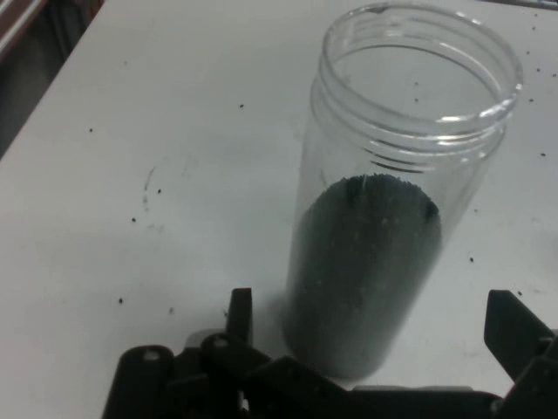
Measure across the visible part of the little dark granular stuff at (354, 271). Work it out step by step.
Actual span ≈ 6.0 cm
Edges: (293, 241), (412, 301)
Span in pixels = √((412 − 293)² + (301 − 241)²) = 133 px
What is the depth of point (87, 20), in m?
0.78
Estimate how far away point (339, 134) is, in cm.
16.3
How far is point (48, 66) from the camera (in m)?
0.84
